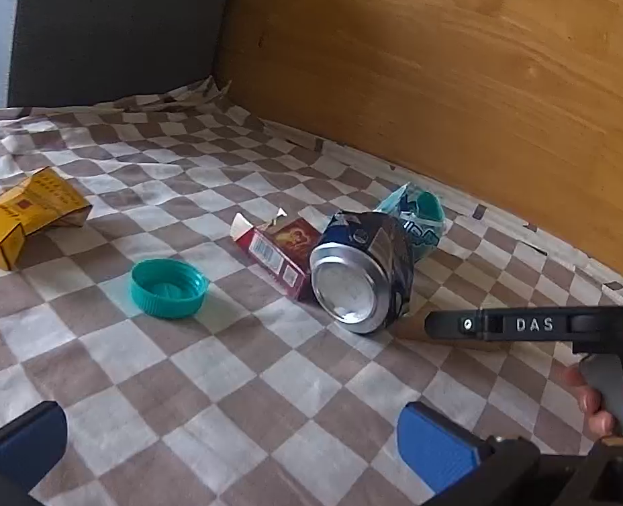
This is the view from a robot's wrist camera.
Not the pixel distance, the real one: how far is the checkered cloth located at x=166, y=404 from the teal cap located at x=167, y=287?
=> 4.0in
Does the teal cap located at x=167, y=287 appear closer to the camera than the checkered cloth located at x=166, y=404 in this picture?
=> no
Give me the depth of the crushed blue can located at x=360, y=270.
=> 12.5in
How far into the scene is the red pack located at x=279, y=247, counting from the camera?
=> 14.5in
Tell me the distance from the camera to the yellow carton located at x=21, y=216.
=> 11.8in
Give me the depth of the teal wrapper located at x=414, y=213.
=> 16.9in
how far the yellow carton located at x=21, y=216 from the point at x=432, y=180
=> 19.4in
